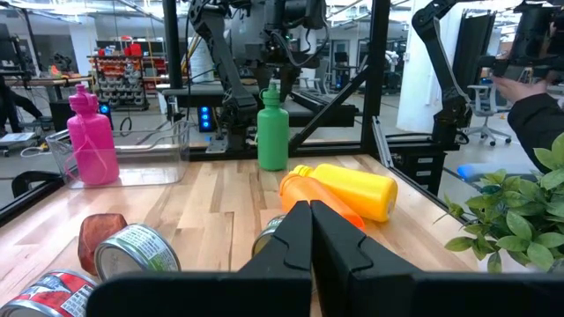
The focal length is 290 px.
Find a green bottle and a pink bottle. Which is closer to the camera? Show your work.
Green bottle: pixel (272, 129), depth ≈ 63.6 cm
Pink bottle: pixel (91, 140), depth ≈ 54.1 cm
Compare the depths: 54.1 < 63.6
Closer to the camera: pink bottle
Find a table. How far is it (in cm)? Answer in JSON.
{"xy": [216, 198], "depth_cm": 54.2}
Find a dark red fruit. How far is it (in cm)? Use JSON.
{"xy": [98, 233], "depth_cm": 33.4}
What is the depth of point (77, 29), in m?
3.913
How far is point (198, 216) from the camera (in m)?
0.480
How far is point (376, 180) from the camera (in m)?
0.447
